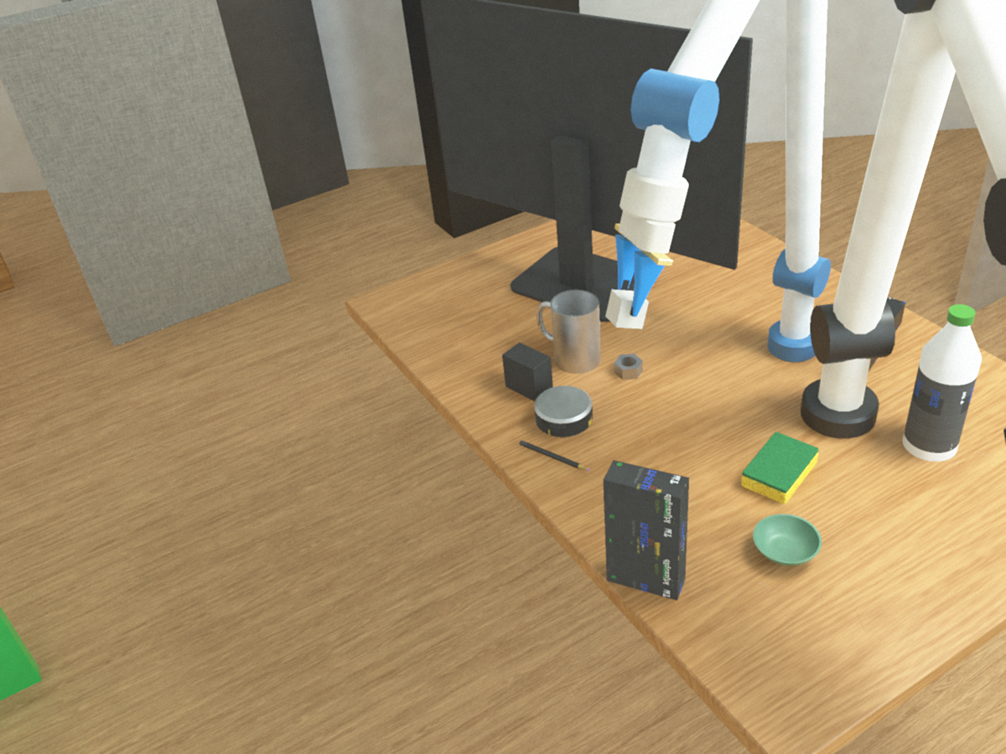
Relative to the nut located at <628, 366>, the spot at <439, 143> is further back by six feet.
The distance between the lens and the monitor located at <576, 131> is five feet.
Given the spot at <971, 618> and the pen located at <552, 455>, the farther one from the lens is the pen located at <552, 455>.
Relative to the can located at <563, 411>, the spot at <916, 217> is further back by seven feet.
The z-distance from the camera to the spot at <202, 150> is ten feet.
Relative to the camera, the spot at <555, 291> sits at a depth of six feet.
